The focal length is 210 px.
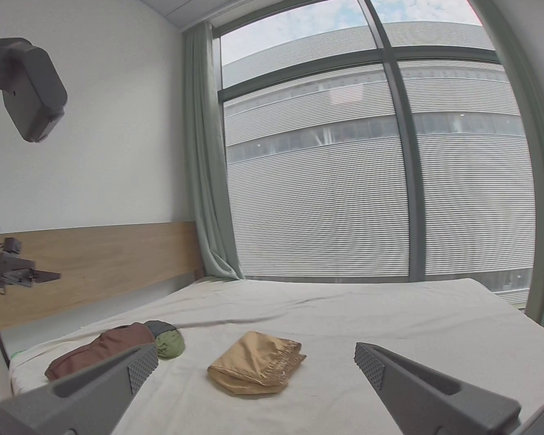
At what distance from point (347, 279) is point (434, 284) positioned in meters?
0.577

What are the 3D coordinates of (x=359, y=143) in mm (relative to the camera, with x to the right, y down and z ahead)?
(622, -530, 1444)

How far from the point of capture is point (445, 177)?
116.2 cm

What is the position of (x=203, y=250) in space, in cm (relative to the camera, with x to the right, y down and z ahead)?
(-53.2, 25.6, 158.8)

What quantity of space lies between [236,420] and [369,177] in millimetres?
1494

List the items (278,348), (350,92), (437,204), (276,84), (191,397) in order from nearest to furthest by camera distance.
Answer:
(191,397) < (278,348) < (437,204) < (350,92) < (276,84)

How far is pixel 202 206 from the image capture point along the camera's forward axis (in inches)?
63.41

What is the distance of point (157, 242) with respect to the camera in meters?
1.309

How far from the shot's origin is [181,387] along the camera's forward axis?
44.1 centimetres

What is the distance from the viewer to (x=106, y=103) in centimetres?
105.9

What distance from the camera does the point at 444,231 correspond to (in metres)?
1.159

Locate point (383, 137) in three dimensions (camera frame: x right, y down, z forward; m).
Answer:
(0.787, -0.571, 1.393)

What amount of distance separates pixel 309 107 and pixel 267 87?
0.424 metres

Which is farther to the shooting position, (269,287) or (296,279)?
(296,279)

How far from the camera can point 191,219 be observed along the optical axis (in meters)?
1.682

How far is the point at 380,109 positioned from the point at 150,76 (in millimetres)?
1794

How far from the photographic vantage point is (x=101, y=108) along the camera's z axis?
3.349 ft

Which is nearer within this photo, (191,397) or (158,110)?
(191,397)

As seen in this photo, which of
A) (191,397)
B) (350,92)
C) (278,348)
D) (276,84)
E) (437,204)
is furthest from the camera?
(276,84)

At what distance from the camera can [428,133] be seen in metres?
1.202

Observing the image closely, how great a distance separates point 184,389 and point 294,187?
138.3 cm

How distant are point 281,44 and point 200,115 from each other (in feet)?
3.210

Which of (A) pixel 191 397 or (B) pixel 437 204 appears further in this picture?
(B) pixel 437 204
